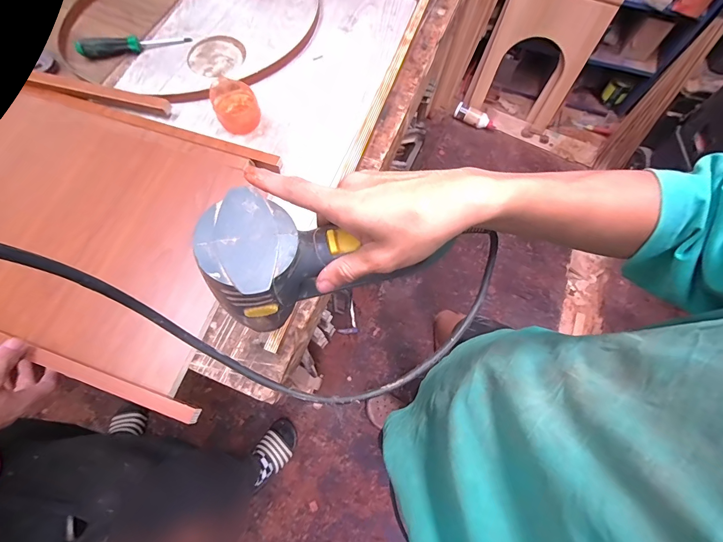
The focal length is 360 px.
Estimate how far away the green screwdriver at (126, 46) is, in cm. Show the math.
Edges: (75, 49), (192, 41)
Actual size across the line of sight: about 23.5 cm
Size in pixels = sqrt((192 - 75)^2 + (49 - 41)^2) = 117 px
Depth = focal length * actual size / size in pixels = 360 * 23.5 / 117 = 72.3 cm
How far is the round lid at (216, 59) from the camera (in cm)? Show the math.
Edges: (186, 56), (245, 56)
Actual size across the line of sight: about 12.0 cm
Size in pixels = 245 - 186 = 59 px
Depth = focal length * actual size / size in pixels = 360 * 12.0 / 59 = 73.2 cm
